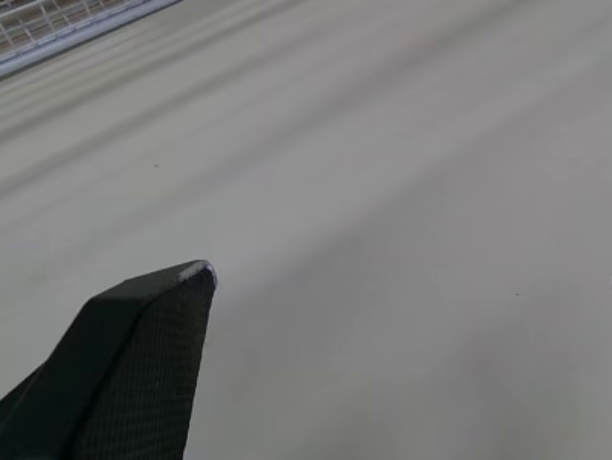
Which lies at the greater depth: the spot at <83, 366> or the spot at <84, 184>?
The spot at <84, 184>.
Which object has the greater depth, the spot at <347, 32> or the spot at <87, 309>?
The spot at <347, 32>.
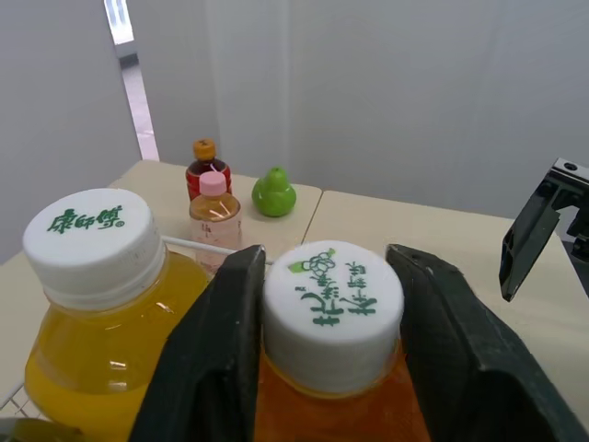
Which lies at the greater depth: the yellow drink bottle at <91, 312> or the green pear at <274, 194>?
The green pear.
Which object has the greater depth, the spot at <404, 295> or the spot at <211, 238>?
The spot at <211, 238>.
